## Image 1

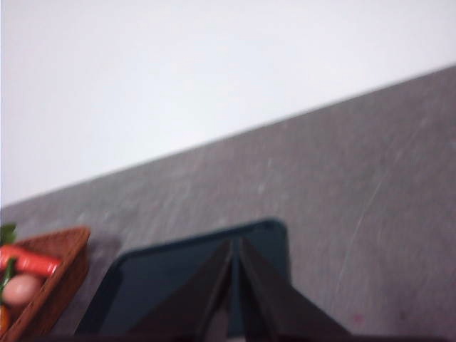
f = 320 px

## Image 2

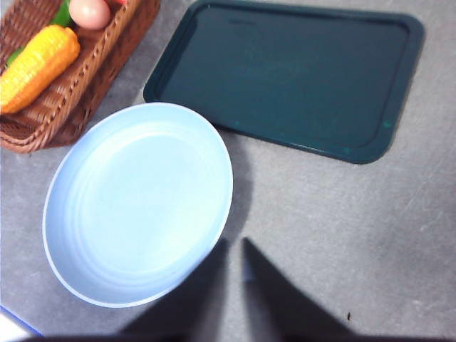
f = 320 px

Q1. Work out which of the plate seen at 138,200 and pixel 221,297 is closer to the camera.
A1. pixel 221,297

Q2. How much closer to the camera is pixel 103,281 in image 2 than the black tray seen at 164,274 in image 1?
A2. 5 inches

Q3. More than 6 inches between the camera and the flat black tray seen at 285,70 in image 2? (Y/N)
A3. Y

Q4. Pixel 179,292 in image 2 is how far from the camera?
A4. approximately 3 inches

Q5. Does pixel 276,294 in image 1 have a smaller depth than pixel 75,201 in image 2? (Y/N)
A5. Y

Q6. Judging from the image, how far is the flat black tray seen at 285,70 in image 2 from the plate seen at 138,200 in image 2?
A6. approximately 8 inches

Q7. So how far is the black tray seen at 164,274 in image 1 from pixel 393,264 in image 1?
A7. approximately 11 inches

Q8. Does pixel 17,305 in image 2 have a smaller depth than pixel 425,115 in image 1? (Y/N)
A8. Y

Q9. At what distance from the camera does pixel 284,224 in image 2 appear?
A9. approximately 11 inches

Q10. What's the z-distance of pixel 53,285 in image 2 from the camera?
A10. approximately 13 inches

